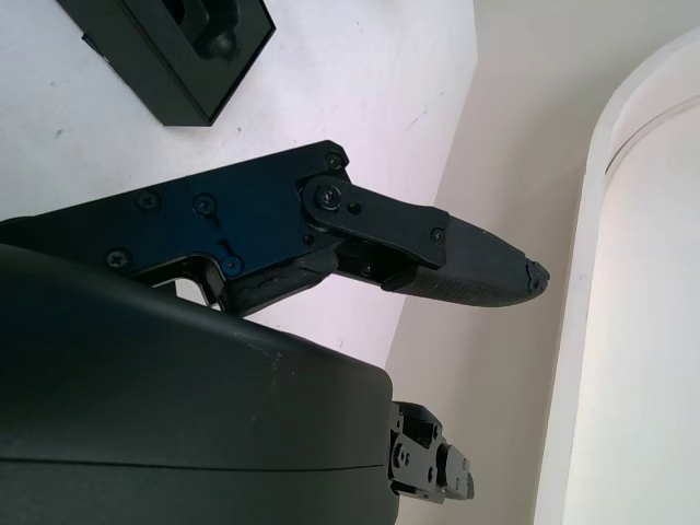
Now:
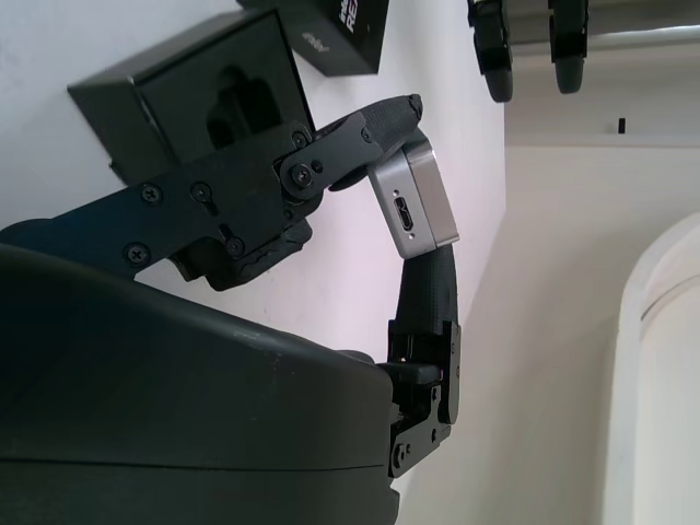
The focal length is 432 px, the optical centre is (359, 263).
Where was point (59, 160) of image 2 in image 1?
[38, 35]
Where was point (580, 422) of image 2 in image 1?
[549, 260]
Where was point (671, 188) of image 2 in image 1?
[649, 21]
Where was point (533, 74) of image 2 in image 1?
out of view
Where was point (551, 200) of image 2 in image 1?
[527, 49]
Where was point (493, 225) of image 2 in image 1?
[467, 82]
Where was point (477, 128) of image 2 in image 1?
out of view
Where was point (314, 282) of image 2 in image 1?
[285, 143]
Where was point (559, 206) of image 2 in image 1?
[534, 54]
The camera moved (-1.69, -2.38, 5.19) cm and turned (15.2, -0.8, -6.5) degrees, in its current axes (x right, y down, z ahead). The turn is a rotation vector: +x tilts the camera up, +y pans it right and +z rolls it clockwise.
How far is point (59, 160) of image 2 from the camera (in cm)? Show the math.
Same point in image 1: (38, 35)
Lens distortion: small
With the camera's turn undone = (38, 35) rotated by (-15.2, 0.8, 6.5) degrees = (98, 138)
Disparity in x = 98 - 59 = 39 px
Pixels from centre = 98 - 359 = -261 px
Depth = (focal length * move right - pixels from centre * move ahead) / disparity = (432 * (-1.69) - (-261) * 5.19) / 39 = (-730.08 - (-1354.59)) / 39 = 624.51 / 39 = 16.0 cm
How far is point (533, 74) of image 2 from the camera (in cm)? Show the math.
Same point in image 1: out of view, so can't triangulate
Depth ≈ 139.6 cm
